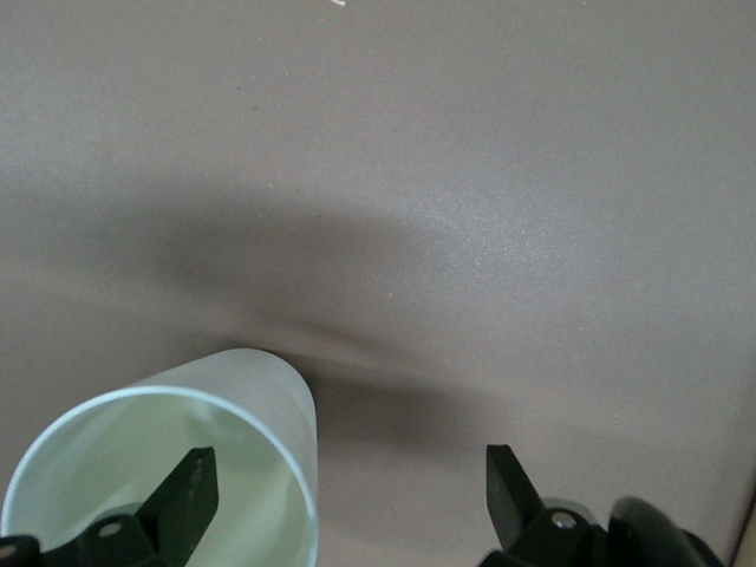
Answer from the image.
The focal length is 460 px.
How far laterally do the gripper fingers have to travel to be aligned with the white cup? Measure in inches. Roughly is fine. -> Lining my fingers up with the white cup takes a sideways move of 1 inch to the left.
Find the distance between the white cup and the camera. Measure in inches. Roughly is fine. -> Relative to the camera, the white cup sits at a depth of 4 inches.
